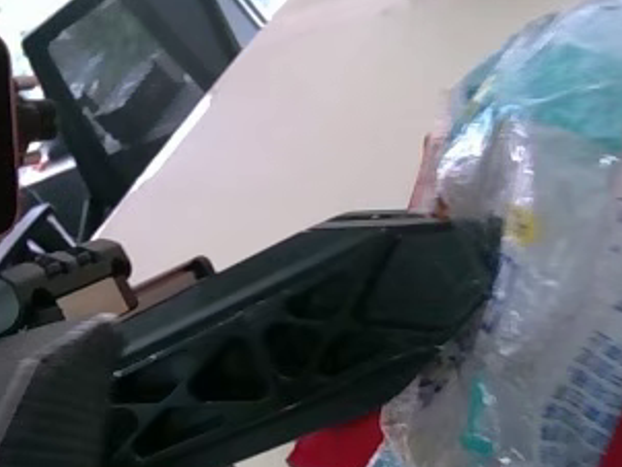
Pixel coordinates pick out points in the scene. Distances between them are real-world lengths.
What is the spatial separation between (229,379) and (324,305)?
1.9cm

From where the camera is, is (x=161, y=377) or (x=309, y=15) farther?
(x=309, y=15)

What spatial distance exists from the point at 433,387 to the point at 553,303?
25 mm

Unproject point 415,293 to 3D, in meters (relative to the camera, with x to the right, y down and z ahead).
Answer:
(0.014, 0.008, 0.113)

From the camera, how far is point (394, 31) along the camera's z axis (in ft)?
1.780

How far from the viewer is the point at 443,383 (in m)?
0.110

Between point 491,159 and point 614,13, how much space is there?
22 mm

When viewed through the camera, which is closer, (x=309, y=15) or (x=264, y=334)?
(x=264, y=334)

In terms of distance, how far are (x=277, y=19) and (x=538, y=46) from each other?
638 mm

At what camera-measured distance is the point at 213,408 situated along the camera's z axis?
118 millimetres

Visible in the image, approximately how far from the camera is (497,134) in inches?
4.13

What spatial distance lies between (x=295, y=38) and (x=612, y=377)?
0.597 metres

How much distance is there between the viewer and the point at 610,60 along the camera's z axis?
0.098 meters

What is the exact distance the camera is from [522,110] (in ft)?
0.338

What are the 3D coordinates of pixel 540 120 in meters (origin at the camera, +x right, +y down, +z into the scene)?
(0.028, -0.014, 0.101)

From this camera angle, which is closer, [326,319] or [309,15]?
[326,319]

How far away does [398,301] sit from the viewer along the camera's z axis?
113mm

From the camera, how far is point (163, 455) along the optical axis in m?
0.121

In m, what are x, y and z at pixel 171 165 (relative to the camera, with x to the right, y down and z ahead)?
(-0.113, -0.054, 0.653)

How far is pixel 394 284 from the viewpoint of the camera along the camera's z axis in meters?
0.113

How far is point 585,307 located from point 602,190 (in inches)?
0.53
